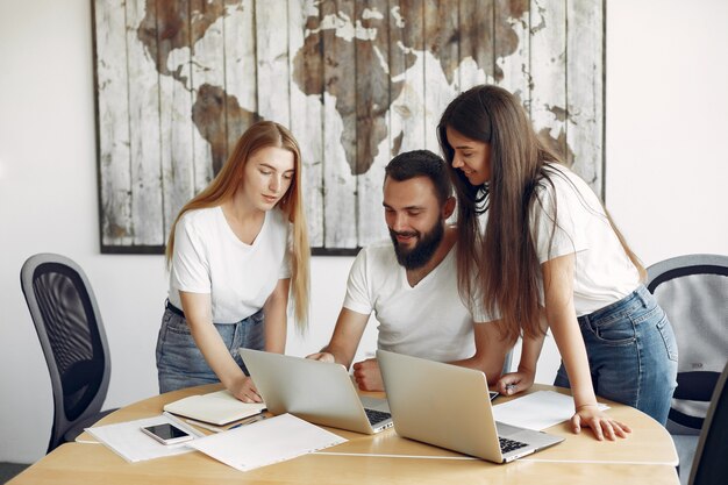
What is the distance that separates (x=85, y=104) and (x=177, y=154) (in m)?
0.47

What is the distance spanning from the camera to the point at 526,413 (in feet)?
6.09

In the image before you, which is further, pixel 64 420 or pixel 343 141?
pixel 343 141

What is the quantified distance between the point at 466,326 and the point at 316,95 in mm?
1320

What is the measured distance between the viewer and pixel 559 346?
1.81 metres

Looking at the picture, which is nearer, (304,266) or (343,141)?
(304,266)

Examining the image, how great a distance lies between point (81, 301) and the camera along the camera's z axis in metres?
2.66

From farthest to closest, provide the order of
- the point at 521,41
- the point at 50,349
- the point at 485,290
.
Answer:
the point at 521,41, the point at 50,349, the point at 485,290

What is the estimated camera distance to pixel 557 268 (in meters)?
1.81

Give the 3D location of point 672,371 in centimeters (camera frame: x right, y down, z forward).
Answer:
(75, 31, 202)

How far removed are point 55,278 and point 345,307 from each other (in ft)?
3.17

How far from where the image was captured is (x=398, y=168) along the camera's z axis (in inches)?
89.3

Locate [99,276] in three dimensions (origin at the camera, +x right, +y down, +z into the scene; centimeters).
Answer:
(-110, 14, 346)

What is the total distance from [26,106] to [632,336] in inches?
106

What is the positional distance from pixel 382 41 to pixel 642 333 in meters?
1.65

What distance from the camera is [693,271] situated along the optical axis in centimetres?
246

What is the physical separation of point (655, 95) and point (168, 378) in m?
1.97

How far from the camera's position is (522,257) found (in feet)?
6.21

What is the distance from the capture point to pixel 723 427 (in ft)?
3.67

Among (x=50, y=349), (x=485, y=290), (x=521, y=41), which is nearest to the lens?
(x=485, y=290)

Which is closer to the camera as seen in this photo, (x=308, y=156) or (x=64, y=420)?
(x=64, y=420)

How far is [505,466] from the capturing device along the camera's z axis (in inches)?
60.7

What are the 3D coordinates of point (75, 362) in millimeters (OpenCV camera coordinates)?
(-885, 367, 2543)
